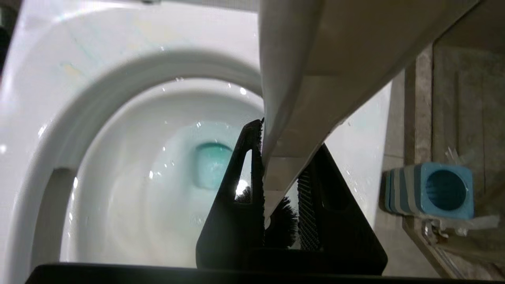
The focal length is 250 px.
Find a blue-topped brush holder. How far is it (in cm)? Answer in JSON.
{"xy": [438, 191], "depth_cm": 48.8}
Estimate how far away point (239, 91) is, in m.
0.306
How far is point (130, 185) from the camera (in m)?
0.352
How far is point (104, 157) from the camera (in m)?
0.319
